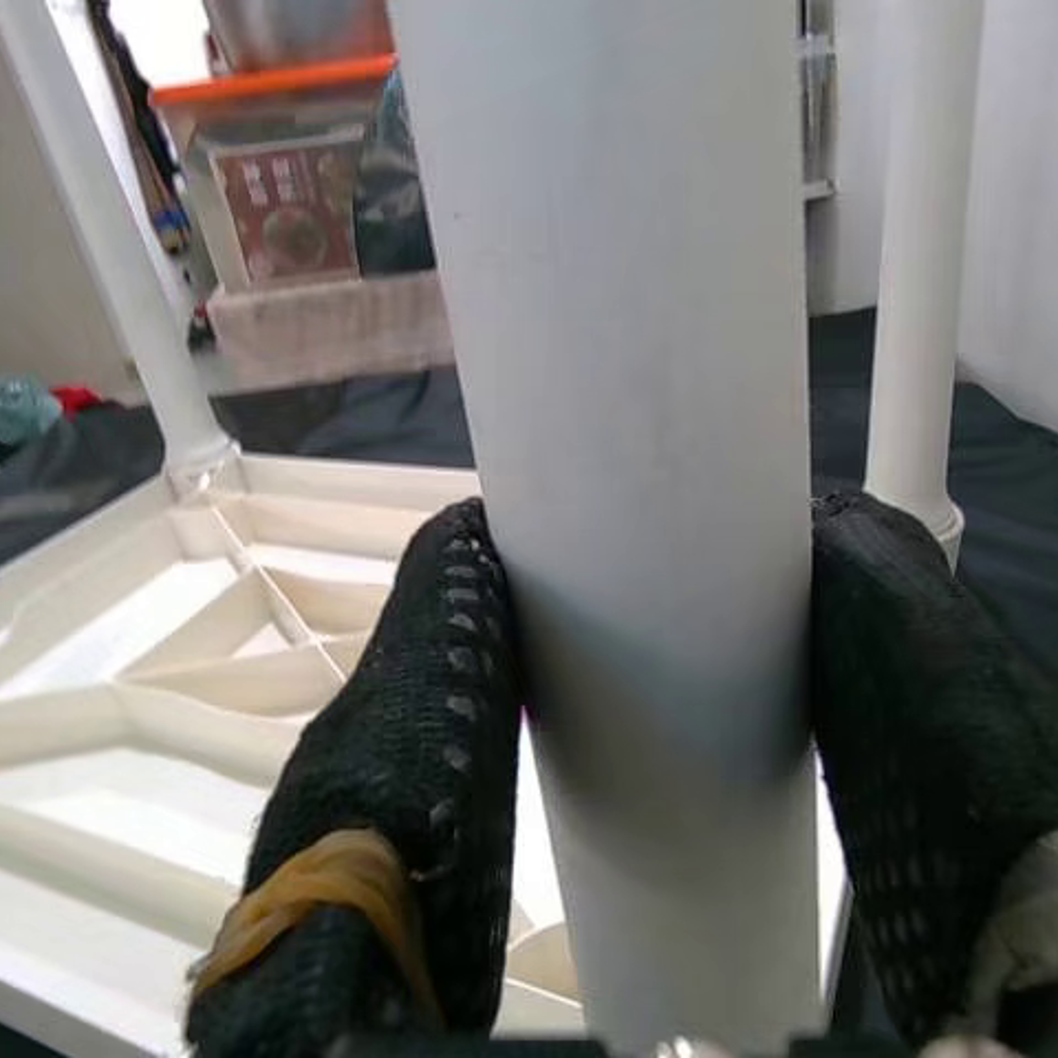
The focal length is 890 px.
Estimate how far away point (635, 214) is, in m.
0.067
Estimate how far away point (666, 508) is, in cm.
7.3
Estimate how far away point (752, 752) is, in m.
0.082
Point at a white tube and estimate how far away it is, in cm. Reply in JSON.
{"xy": [148, 331], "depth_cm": 55.3}
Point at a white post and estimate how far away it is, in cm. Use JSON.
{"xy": [609, 144], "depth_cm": 6.5}
